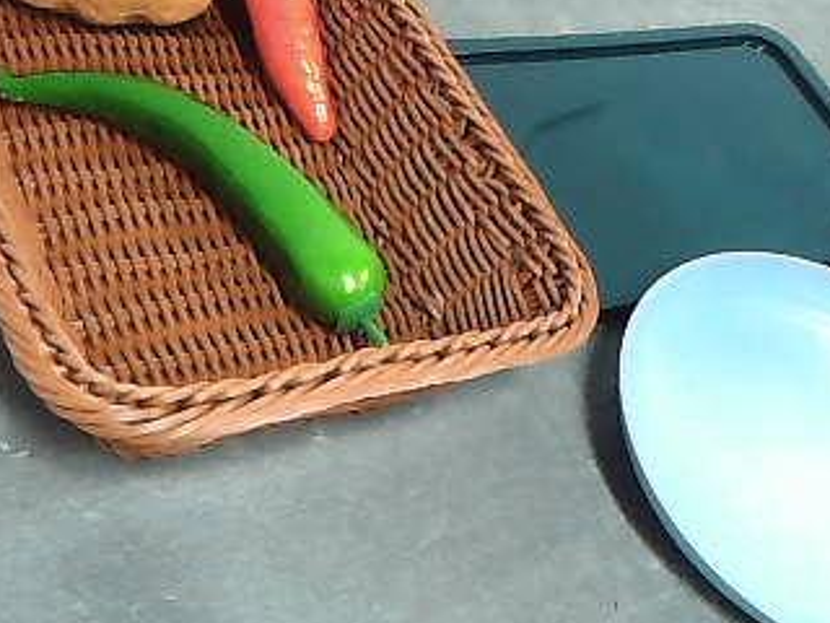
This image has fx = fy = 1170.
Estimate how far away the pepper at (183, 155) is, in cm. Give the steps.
Physical span ≈ 14.6 cm
Edges: (62, 71), (384, 295)
Span in pixels = √((384 − 62)² + (295 − 71)²) = 392 px
Distance from the camera = focal length × physical span ÷ span in pixels = 1170 × 14.6 ÷ 392 = 43.6 cm
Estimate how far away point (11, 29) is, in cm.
45.2
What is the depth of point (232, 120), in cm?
42.8
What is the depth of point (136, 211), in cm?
42.3
